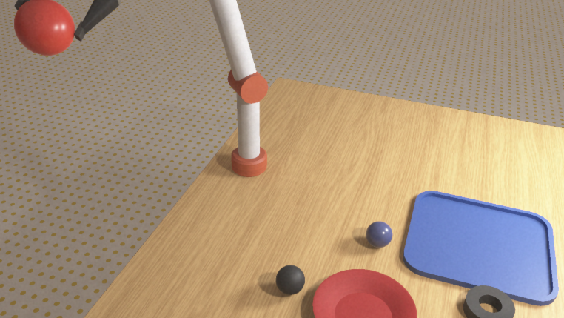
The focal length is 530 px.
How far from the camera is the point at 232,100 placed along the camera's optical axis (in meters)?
2.712

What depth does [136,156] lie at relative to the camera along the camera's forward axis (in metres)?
2.286

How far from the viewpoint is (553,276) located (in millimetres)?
797

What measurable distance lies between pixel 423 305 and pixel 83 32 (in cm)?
61.4

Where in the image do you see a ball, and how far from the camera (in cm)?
[379, 234], 83.1 cm

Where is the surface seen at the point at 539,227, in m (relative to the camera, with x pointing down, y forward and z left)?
(0.118, 0.899, -0.443)

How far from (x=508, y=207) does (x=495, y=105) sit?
1.966 metres

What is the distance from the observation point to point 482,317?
0.722 metres

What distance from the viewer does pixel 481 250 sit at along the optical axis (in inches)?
33.56

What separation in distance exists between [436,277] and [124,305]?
46.1 centimetres

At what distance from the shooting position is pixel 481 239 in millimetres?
874

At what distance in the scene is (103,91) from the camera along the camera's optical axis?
275.9cm

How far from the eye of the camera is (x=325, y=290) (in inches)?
29.94

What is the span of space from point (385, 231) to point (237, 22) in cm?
40.3

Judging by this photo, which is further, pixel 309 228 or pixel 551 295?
pixel 309 228

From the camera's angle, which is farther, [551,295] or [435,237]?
[435,237]

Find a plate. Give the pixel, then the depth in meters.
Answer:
(365, 310), 0.747 meters

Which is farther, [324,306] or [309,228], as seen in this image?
[309,228]

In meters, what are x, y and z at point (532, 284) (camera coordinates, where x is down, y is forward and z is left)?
(0.190, 0.794, -0.381)
